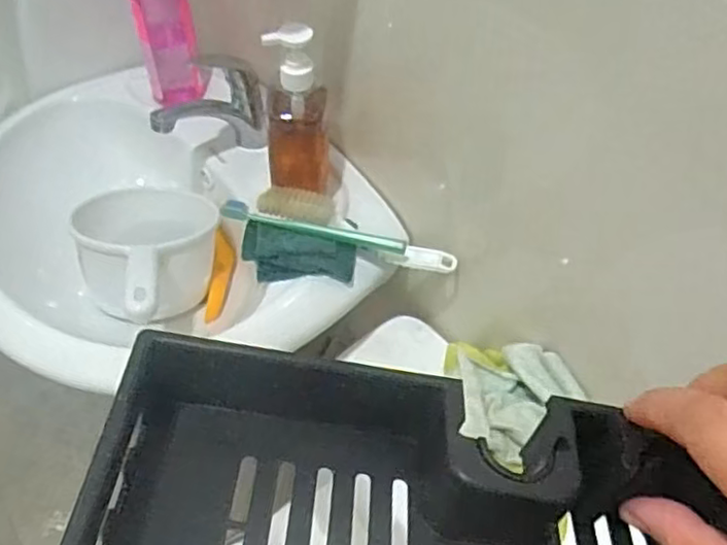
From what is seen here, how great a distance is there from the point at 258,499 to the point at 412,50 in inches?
22.22

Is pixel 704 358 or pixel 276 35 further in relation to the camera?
pixel 704 358

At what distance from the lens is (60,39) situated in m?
0.811

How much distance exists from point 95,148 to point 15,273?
0.198 meters

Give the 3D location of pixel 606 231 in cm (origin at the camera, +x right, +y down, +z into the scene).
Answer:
(24.3, -4.1, 68.8)

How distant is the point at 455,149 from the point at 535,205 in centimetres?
10.3

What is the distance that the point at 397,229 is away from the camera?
28.75 inches

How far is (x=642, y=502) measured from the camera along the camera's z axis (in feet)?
0.829

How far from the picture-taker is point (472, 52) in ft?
2.298

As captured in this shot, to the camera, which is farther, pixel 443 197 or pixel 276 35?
pixel 443 197

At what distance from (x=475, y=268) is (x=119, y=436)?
552 mm

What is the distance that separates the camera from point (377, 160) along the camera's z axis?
2.455 ft

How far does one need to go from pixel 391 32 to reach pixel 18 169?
44.2cm

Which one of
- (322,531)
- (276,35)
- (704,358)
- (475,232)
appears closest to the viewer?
(322,531)

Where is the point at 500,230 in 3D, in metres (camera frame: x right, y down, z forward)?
(0.145, -0.045, 0.723)

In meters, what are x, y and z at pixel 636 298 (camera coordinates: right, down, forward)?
(0.271, 0.025, 0.684)

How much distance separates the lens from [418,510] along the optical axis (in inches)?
10.47

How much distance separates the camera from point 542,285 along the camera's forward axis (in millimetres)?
718

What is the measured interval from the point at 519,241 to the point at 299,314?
24.9 centimetres

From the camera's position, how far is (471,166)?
0.725 meters

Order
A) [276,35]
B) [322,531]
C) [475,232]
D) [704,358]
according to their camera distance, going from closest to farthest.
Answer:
1. [322,531]
2. [276,35]
3. [704,358]
4. [475,232]

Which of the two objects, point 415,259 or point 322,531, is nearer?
point 322,531

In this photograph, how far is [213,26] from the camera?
0.812 m
